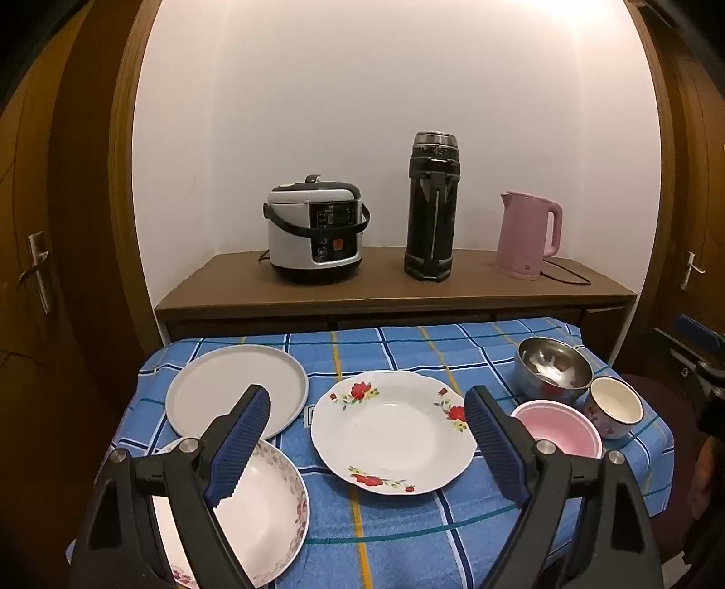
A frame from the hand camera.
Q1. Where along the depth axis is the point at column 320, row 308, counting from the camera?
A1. I'd say 20.0 inches.

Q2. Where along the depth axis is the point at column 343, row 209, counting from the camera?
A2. I'd say 20.8 inches.

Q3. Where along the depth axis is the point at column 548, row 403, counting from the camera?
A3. I'd say 10.5 inches.

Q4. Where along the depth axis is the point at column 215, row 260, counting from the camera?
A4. I'd say 29.5 inches.

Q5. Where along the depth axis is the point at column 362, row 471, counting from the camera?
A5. I'd say 9.4 inches.

